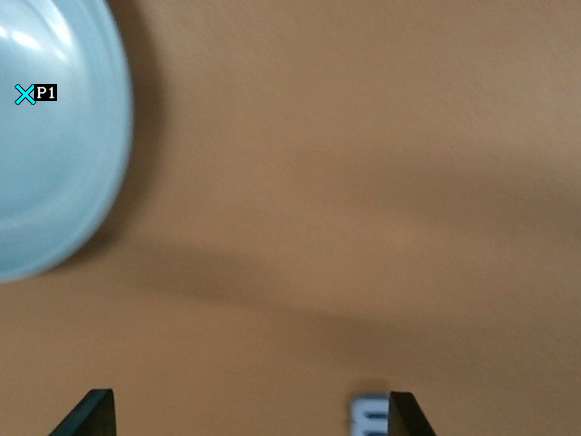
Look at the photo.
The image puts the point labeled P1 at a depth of 24.1 cm.
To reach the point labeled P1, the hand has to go left.
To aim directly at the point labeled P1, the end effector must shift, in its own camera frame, up.
